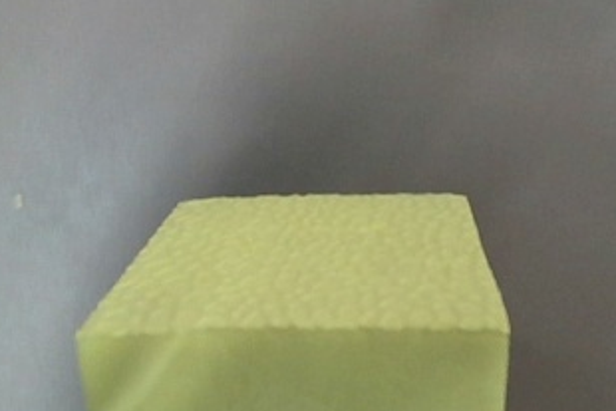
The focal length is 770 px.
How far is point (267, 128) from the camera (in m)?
0.286
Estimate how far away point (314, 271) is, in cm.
11.9
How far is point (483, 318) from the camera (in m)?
0.104
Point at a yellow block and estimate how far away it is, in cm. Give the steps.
Pixel: (295, 362)
Endpoints: (88, 407), (503, 407)
Size in pixels = 503 - 88 = 415 px
Actual size ≈ 5.6 cm
Depth = focal length * actual size / size in pixels = 770 * 5.6 / 415 = 10.4 cm
